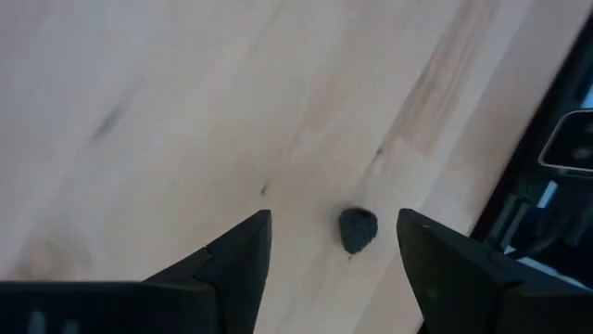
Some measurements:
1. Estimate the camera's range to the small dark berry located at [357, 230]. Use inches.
In camera coordinates, the small dark berry located at [357, 230] has a depth of 7.1 inches.
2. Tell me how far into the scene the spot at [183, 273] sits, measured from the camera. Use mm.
The spot at [183, 273] has a depth from the camera of 62 millimetres.
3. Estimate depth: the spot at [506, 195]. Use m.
The spot at [506, 195] is at a depth of 0.216 metres.
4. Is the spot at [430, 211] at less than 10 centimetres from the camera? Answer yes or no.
no
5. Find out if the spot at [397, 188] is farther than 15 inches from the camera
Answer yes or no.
no
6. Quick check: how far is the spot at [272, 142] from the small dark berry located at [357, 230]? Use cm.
Going straight from the spot at [272, 142] to the small dark berry located at [357, 230] covers 7.3 centimetres.
